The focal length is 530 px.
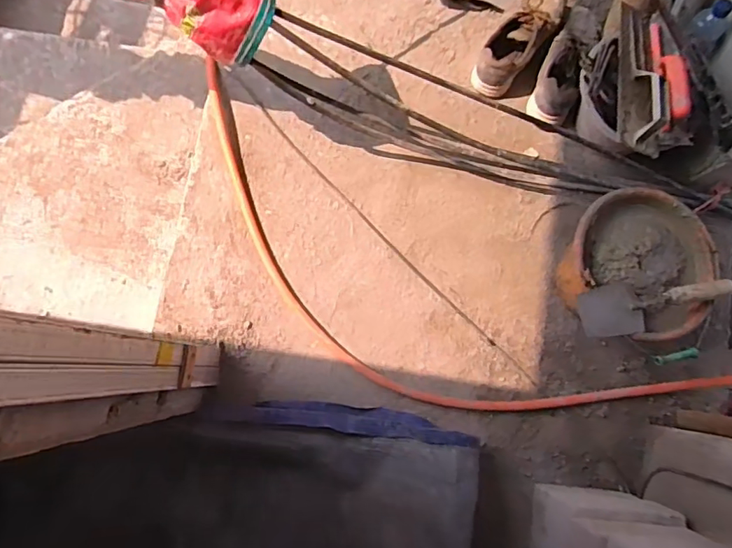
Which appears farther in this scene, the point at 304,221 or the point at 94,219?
the point at 94,219

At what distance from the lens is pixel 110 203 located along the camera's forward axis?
1.326 m

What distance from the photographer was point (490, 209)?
1.161 m

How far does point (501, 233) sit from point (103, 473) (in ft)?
3.085

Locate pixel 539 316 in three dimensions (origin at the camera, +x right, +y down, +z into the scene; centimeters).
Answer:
(37.4, 9.2, 112.6)

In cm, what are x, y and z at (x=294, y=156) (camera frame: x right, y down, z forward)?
(-15.4, -25.7, 117.7)

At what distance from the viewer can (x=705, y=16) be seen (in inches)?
41.89

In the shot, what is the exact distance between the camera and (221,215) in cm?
114.8

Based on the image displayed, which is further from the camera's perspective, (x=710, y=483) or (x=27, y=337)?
(x=710, y=483)

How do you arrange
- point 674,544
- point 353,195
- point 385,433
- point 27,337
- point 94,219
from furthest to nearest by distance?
1. point 94,219
2. point 353,195
3. point 385,433
4. point 674,544
5. point 27,337

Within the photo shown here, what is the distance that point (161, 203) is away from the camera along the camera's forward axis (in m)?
1.327

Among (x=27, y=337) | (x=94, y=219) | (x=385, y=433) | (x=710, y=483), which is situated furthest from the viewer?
(x=94, y=219)

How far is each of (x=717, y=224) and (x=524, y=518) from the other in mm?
753

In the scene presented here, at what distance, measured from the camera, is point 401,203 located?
1163mm

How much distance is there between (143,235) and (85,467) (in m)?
0.542

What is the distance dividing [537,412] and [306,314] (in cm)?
52.6

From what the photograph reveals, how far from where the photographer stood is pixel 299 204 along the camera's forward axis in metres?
1.157

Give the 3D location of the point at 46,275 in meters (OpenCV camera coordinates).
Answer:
(-0.758, 0.003, 1.299)

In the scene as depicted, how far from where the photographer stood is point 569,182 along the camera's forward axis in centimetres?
114.2

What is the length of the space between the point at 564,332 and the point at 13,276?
1.282 m

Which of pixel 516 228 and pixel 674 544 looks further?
pixel 516 228

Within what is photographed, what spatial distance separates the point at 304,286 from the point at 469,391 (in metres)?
0.408

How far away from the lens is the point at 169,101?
1374 millimetres
